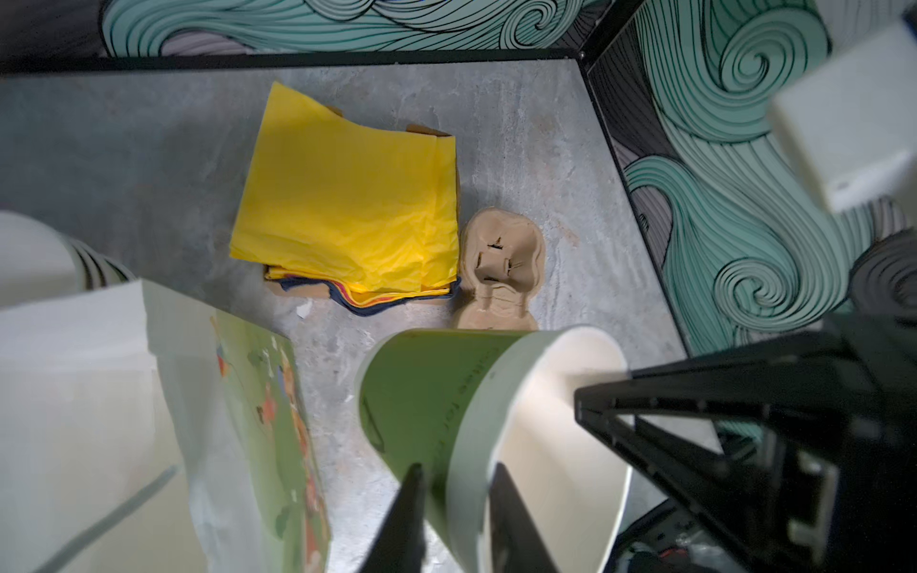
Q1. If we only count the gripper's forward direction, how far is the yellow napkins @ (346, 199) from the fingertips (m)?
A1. 0.323 meters.

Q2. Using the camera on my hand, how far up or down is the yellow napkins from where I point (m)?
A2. 0.008 meters up.

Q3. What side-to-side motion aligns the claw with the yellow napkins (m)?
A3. 0.124 meters left.

